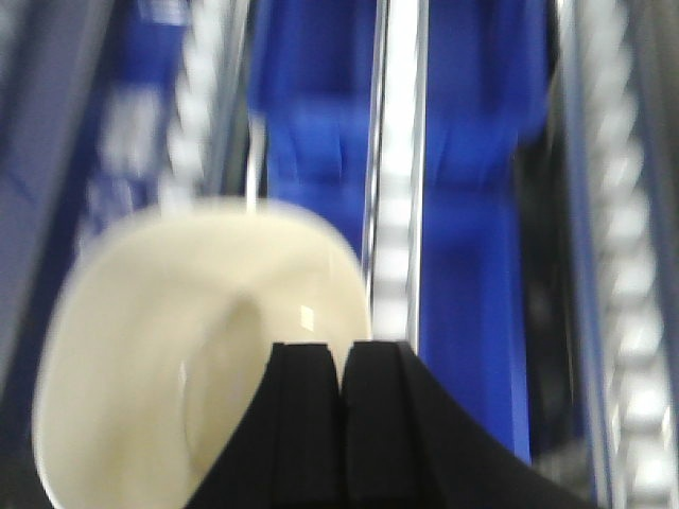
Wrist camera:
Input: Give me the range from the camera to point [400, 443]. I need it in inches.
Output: 3.3 inches.
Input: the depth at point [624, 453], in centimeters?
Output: 29.6 centimeters.
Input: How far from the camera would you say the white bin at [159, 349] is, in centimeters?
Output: 31.2 centimeters.
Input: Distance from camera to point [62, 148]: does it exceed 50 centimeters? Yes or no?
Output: No.
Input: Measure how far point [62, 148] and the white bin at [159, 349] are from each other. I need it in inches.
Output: 5.9 inches.
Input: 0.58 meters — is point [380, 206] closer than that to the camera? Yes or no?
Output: Yes.
